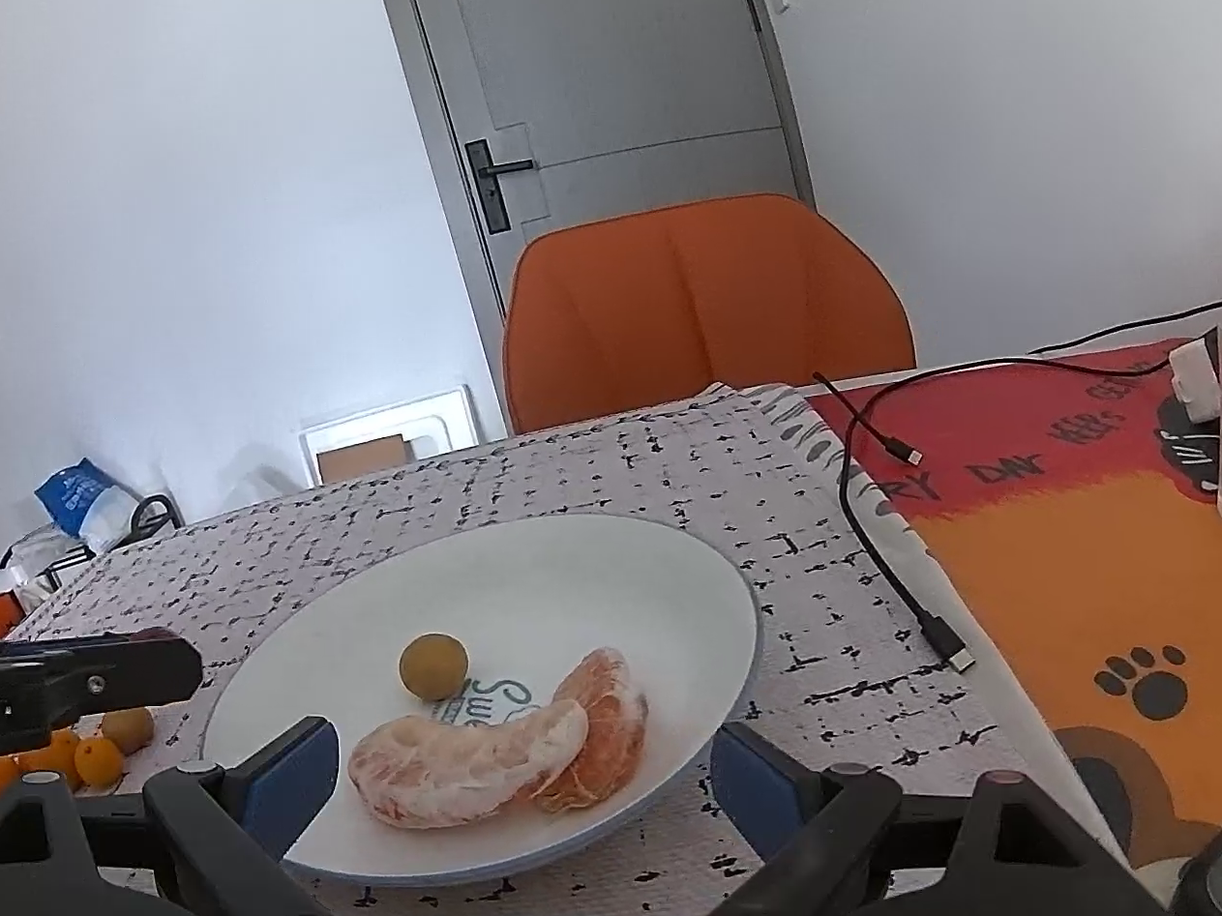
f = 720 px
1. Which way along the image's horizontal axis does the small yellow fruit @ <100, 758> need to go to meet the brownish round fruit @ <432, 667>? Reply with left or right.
right
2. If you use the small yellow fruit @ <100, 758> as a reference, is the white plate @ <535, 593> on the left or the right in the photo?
right
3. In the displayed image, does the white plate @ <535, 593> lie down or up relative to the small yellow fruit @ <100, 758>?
up
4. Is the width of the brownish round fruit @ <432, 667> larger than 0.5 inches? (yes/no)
Yes.
